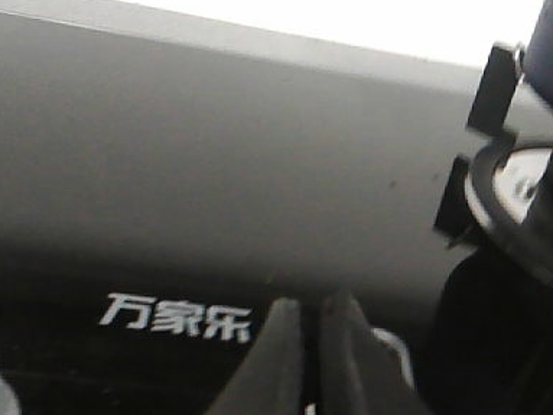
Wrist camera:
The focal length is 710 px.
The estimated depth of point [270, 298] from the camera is 255 millimeters.
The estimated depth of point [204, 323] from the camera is 238 millimeters.
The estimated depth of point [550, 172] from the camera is 329 millimeters.
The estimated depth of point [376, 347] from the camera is 97 millimeters.
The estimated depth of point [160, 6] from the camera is 549 millimeters.
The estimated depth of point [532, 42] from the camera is 302 millimeters.
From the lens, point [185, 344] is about 227 millimeters away.
